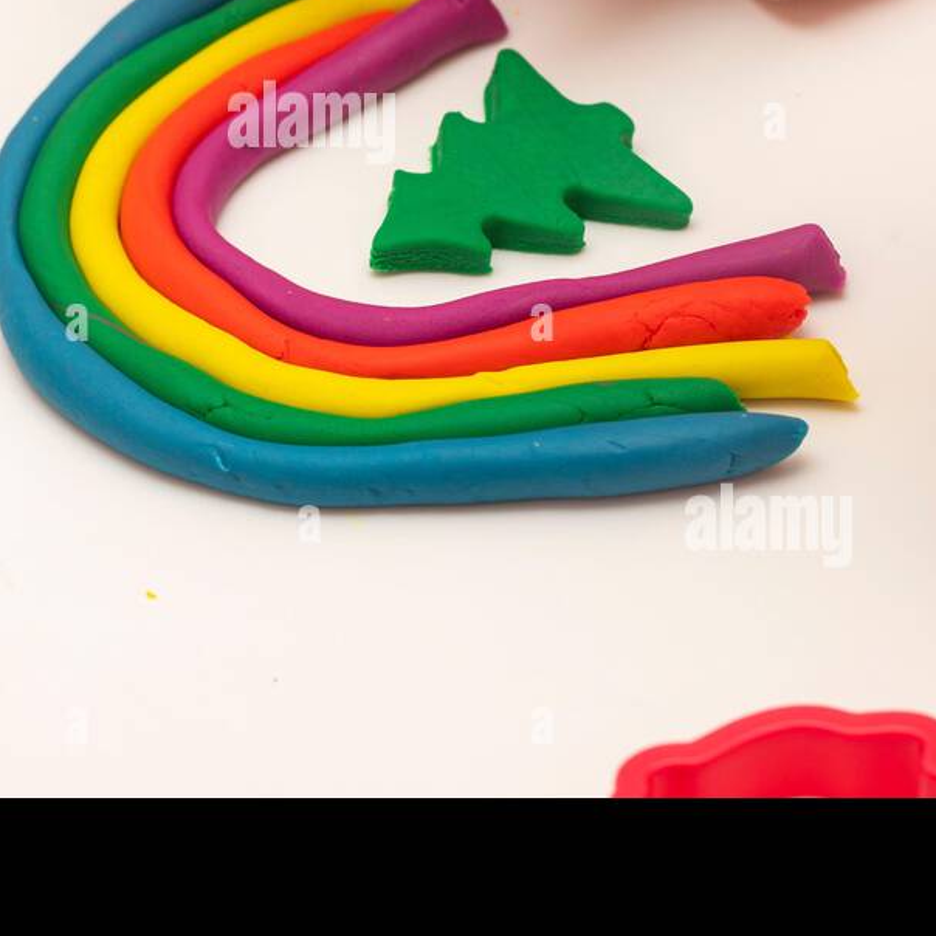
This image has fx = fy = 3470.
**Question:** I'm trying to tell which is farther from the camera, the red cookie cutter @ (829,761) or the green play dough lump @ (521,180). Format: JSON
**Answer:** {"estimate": "green play dough lump"}

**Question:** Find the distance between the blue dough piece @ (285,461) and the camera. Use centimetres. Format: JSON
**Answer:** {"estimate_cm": 49.0}

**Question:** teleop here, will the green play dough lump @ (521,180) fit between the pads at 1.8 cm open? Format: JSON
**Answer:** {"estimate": false}

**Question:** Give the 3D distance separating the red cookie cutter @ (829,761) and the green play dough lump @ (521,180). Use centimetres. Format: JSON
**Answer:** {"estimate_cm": 11.7}

